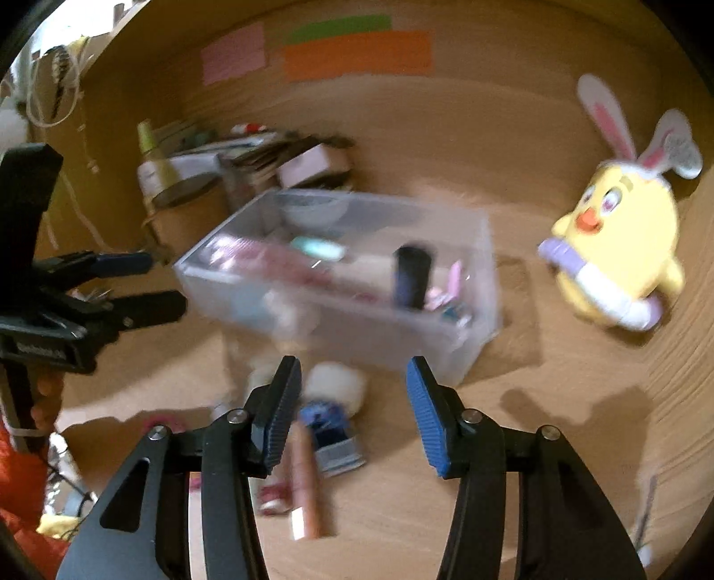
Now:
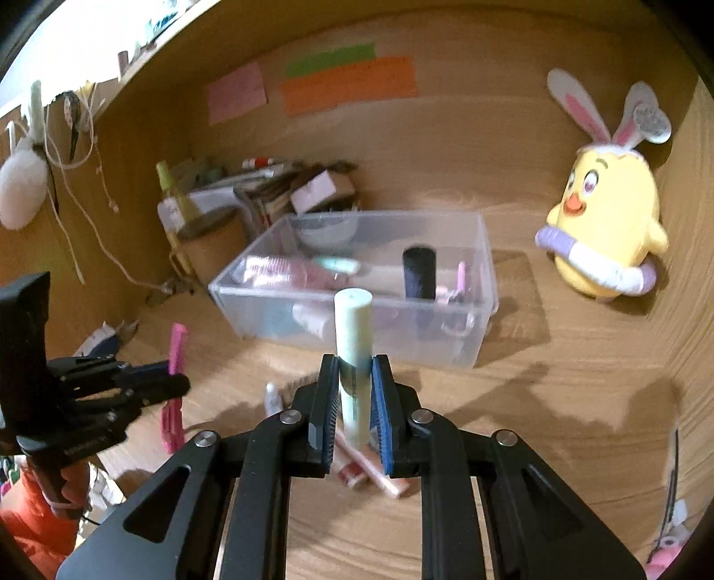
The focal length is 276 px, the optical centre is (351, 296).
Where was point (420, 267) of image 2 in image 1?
[414, 272]
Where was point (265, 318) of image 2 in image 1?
[233, 305]
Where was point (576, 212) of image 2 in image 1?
[590, 229]
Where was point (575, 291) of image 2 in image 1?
[572, 312]
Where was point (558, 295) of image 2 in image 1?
[555, 313]
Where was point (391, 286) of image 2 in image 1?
[377, 278]
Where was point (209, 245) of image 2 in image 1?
[185, 214]
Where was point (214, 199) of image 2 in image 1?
[196, 165]
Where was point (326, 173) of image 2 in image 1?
[320, 147]
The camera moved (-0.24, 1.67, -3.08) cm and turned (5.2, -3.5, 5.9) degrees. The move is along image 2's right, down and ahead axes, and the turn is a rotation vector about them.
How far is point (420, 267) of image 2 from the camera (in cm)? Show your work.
In image 1: (414, 272)
Lens distortion: small
With the camera's turn undone = (414, 272) rotated by (-5.2, 3.5, -5.9) degrees = (430, 290)
Disparity in y = 290 − 267 = 23 px
Pixels from centre = 290 − 296 = -6 px
Depth = (focal length × move down − pixels from centre × move ahead) ÷ disparity = (276 × 1.67 − (-6) × (-3.08)) ÷ 23 = (460.92 − 18.48) ÷ 23 = 442.44 ÷ 23 = 19.2 cm
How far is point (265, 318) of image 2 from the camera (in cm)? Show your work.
In image 1: (233, 305)
Lens distortion: too large to triangulate
Depth by eye ≈ 25.9 cm
